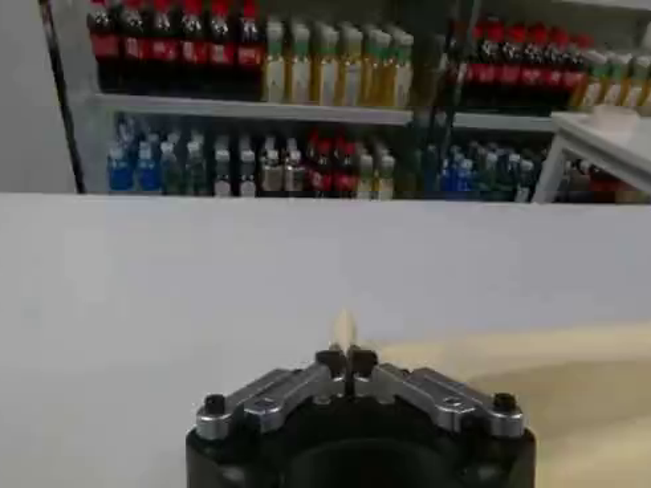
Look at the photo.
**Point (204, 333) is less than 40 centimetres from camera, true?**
yes

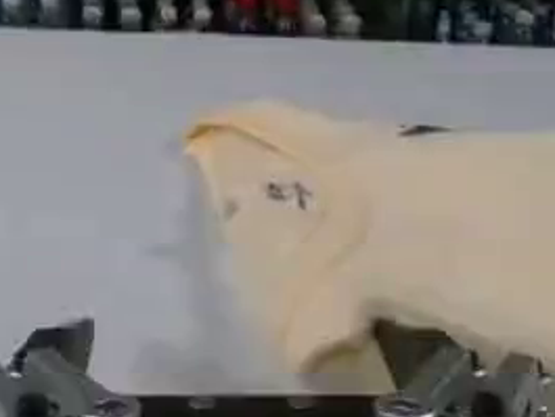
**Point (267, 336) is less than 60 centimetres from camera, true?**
yes

